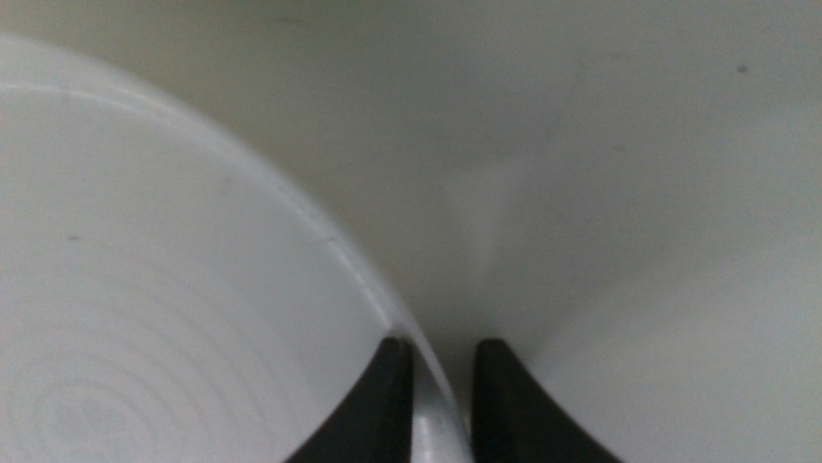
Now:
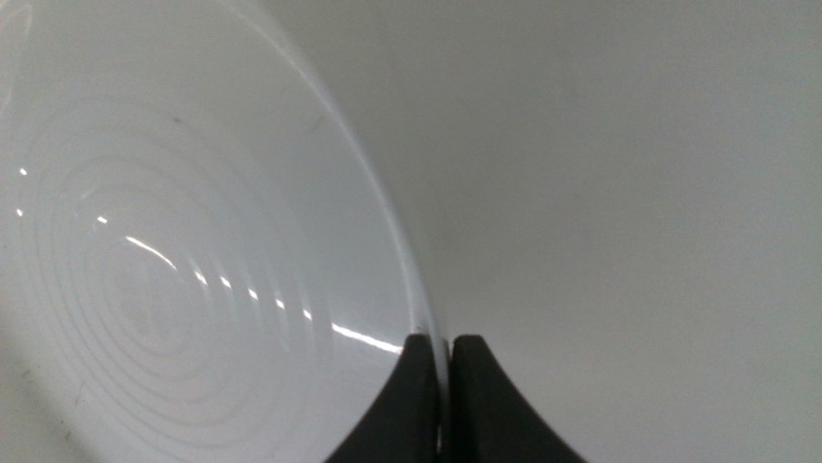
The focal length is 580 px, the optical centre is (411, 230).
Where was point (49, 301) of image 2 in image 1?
out of view
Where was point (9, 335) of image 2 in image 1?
out of view
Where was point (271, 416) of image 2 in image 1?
out of view
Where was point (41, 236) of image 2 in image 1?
out of view
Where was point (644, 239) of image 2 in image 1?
out of view
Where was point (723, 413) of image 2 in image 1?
out of view
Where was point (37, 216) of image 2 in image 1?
out of view
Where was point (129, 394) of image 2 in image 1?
out of view
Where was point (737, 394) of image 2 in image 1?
out of view
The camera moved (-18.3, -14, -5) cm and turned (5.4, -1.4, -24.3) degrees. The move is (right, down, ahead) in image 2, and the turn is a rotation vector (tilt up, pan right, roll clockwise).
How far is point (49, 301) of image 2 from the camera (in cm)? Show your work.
Match in image 1: out of view, so can't triangulate
Depth by eye: about 15.0 cm
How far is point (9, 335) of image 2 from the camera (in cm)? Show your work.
Match in image 1: out of view, so can't triangulate
Depth by eye: about 15.8 cm
